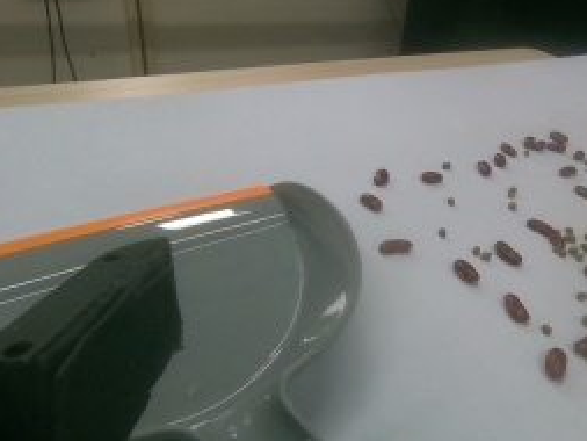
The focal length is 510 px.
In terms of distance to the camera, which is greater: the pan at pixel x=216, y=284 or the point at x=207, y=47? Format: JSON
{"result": "point at x=207, y=47"}
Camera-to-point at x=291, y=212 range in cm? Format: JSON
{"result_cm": 26.7}
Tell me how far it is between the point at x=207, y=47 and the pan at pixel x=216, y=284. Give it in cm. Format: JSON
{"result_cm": 138.6}
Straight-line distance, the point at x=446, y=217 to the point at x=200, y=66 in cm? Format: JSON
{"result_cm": 135.2}
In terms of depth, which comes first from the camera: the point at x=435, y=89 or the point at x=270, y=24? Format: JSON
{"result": "point at x=435, y=89"}
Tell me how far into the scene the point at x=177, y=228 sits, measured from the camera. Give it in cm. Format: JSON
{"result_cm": 25.7}
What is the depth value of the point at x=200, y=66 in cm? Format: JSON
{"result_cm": 151.3}
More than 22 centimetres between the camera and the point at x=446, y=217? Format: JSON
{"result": true}
